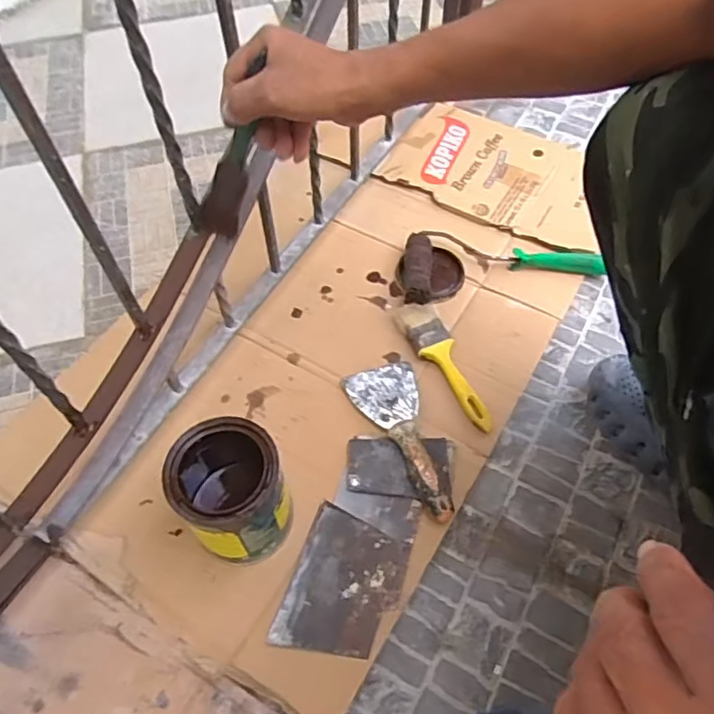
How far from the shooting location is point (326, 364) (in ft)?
2.54

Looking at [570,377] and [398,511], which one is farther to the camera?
[570,377]

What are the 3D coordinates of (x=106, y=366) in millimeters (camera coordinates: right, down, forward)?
(-329, 12, 777)

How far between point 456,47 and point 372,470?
436 mm

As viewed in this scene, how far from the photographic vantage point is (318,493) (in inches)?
26.33

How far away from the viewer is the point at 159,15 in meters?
1.37

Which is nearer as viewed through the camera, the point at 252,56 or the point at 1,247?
the point at 252,56

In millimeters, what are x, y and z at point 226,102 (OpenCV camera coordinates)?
(-104, -204, 474)

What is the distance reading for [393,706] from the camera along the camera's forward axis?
1.835 feet

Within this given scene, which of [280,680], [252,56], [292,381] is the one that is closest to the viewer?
[252,56]

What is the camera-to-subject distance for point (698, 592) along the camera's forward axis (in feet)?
0.66

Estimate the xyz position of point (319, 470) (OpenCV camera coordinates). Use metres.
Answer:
(-0.043, 0.131, 0.687)

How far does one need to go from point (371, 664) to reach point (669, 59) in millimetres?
559

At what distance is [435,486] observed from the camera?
0.64 meters

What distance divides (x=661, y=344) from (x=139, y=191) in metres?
0.87

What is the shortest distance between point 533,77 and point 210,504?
520 mm

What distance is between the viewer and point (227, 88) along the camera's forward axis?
0.47m

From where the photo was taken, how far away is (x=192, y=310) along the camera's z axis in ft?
2.12

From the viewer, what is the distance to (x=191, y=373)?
0.71 meters

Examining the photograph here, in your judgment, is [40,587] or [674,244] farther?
[40,587]

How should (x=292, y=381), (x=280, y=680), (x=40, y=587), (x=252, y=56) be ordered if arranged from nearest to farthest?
(x=252, y=56) < (x=280, y=680) < (x=40, y=587) < (x=292, y=381)

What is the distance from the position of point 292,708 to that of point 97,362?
485 millimetres

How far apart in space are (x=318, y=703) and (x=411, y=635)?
4.30 inches
